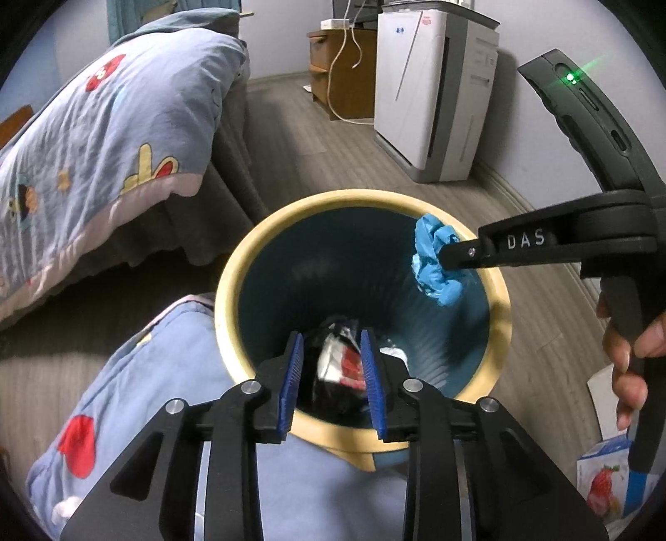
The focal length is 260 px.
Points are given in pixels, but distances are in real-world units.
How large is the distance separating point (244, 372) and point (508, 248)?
0.175m

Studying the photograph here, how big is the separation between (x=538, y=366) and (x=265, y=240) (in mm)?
574

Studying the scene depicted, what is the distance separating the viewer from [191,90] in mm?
170

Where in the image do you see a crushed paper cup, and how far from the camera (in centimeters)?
[339, 362], 31.9 centimeters

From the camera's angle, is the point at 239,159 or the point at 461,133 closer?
the point at 239,159

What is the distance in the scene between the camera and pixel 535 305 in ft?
1.577

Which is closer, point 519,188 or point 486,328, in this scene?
point 486,328

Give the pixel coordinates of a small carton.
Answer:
(604, 483)

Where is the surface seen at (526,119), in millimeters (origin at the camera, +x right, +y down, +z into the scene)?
(573, -462, 487)

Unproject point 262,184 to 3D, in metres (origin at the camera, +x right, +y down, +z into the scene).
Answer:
(-0.228, -0.293, 0.773)

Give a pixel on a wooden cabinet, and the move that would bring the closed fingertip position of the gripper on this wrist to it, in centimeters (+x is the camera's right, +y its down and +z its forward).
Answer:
(346,71), offset (6.0, -97.9, 78.0)

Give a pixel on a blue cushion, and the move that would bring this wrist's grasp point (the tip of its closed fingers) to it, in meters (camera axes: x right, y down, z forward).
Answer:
(137, 395), offset (-0.181, 0.078, 0.036)

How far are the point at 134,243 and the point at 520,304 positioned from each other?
80.8 cm

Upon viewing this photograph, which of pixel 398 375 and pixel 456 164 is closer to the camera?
pixel 398 375

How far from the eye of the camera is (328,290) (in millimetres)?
365

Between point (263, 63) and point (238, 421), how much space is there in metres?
3.055

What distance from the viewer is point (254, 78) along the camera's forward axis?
2.086 meters

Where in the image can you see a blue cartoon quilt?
(104, 125)

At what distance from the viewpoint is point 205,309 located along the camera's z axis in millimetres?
241

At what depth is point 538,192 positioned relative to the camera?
0.558 m

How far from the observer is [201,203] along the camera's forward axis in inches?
13.56

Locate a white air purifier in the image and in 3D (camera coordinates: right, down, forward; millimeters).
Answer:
(433, 92), at (270, -492, 521)

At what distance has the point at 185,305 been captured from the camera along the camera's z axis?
23.6cm
